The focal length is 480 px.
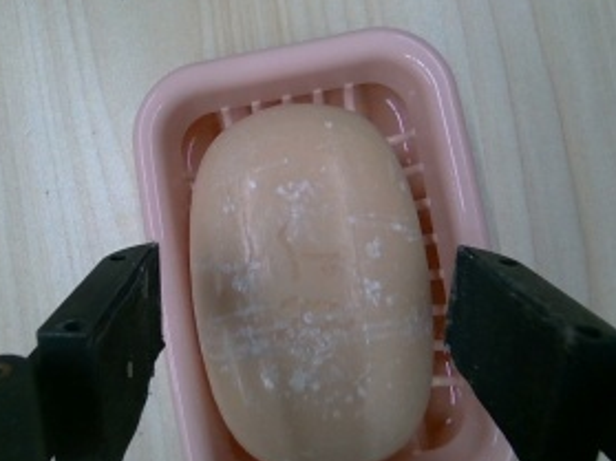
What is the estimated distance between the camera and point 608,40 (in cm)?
16.0

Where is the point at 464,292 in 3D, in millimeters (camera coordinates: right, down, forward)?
(32, 13, 102)

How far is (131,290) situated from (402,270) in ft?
0.20

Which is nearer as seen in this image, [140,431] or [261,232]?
[261,232]

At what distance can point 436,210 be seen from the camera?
0.13 m

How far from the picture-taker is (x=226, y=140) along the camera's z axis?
0.12 meters

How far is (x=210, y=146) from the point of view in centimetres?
12.0

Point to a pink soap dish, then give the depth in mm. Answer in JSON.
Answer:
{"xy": [160, 142], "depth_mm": 122}

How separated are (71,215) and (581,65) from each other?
0.17 m

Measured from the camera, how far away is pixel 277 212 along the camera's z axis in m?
0.11

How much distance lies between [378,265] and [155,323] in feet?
0.17

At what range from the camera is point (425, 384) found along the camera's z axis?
0.12 metres

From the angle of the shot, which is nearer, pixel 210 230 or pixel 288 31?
pixel 210 230

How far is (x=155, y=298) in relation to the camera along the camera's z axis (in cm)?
9.6

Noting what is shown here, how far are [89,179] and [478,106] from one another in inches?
5.05

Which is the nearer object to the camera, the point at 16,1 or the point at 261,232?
the point at 261,232

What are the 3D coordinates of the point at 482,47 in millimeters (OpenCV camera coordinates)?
(55, -58, 160)

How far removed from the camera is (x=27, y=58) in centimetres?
15.7
